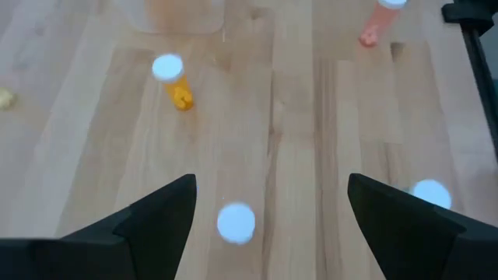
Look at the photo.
Is the white-capped pill bottle's width under 5.9 centimeters? Return a boolean.
=> True
Which is the more distant of the wooden desk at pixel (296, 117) and the white-capped pill bottle?
=> wooden desk
